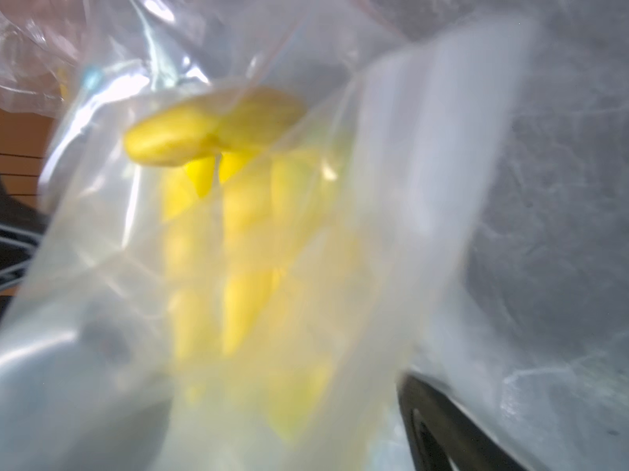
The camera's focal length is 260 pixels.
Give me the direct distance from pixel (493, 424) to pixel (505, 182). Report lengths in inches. 4.2
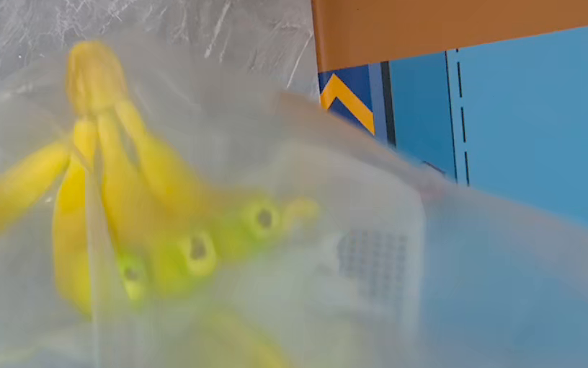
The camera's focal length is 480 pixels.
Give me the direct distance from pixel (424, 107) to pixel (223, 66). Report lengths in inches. 9.3
